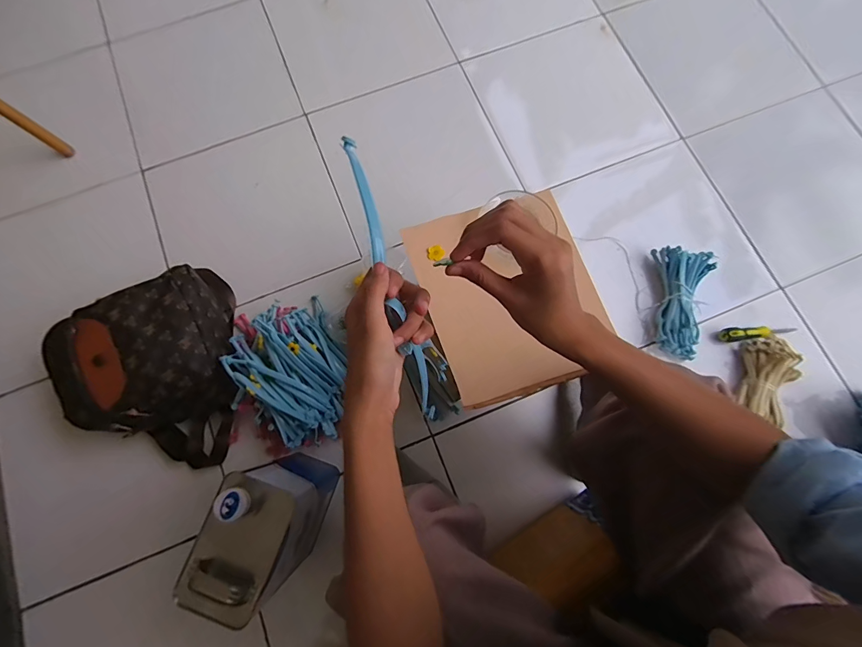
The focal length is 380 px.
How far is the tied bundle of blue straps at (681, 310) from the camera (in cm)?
77.3
